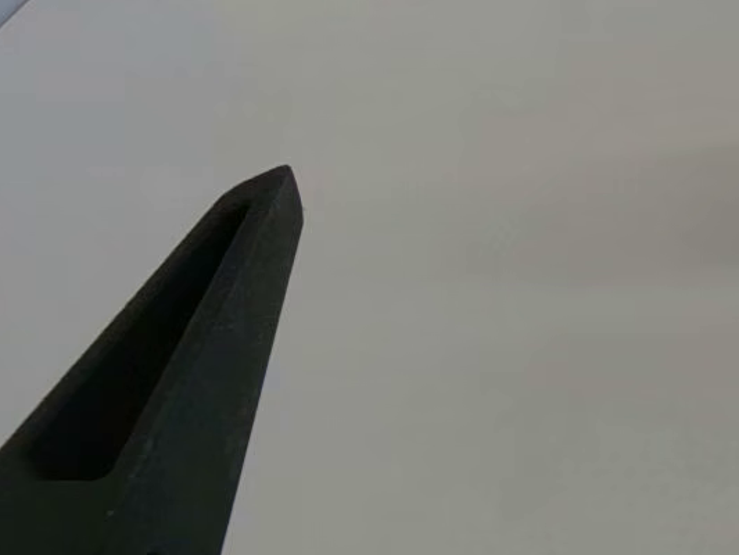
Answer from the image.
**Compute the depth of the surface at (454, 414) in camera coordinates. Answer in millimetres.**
232 millimetres.

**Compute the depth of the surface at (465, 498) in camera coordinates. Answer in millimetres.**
212 millimetres.

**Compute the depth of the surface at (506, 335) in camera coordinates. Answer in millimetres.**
246 millimetres.

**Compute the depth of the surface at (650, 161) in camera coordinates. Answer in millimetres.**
286 millimetres.

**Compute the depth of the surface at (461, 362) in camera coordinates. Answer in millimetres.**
244 millimetres.

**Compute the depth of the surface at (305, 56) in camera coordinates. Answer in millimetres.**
406 millimetres.

